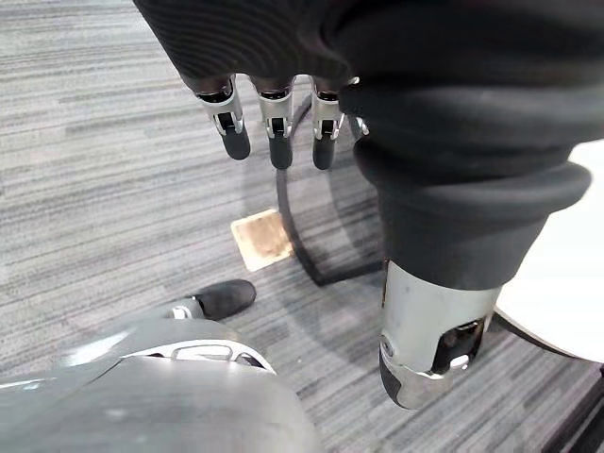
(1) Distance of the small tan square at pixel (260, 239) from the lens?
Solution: About 540 millimeters
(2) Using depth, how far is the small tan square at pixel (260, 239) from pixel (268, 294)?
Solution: About 105 millimeters
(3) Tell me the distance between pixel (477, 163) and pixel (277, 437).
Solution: About 133 millimeters
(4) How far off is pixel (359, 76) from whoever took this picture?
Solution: About 61 millimeters
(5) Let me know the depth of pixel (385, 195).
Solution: About 65 millimeters
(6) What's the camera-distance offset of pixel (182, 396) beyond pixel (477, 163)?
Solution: About 83 millimeters
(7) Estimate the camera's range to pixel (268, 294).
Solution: About 516 millimeters
